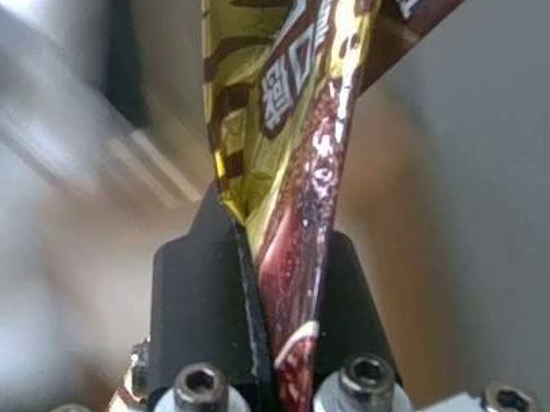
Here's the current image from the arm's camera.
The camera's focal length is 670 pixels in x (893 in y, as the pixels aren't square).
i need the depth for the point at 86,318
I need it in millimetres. 787
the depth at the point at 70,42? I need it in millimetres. 970
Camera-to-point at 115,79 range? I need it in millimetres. 1014
